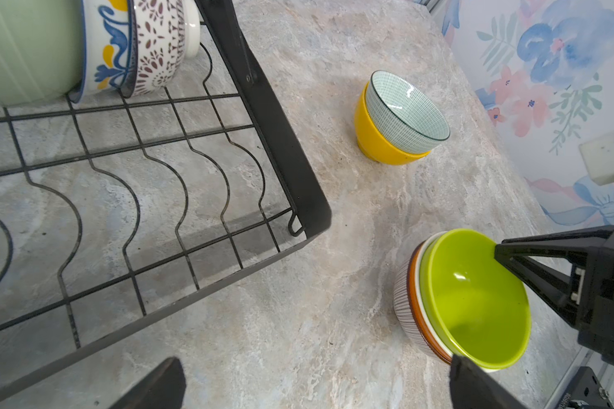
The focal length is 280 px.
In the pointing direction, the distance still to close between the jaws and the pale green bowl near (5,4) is 0.105 m.
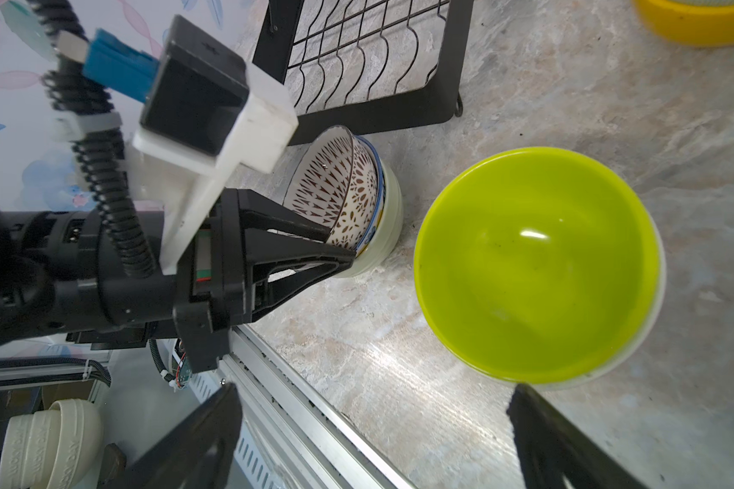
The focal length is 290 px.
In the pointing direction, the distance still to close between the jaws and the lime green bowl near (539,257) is 0.096 m.
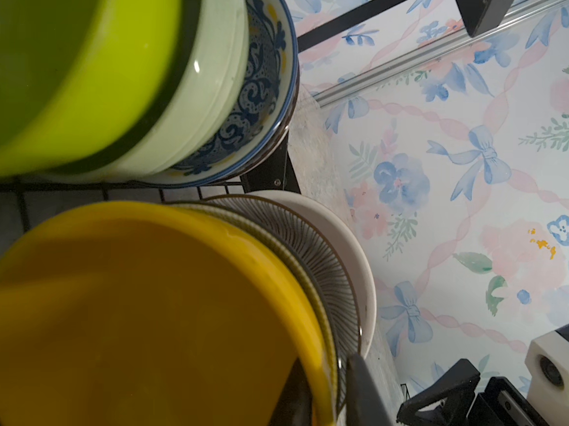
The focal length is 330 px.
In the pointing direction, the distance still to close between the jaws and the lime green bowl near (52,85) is 0.013 m.
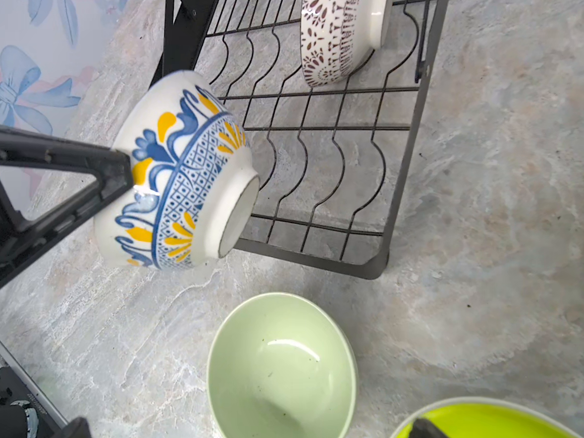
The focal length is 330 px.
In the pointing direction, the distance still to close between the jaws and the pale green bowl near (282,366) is 0.162 m.
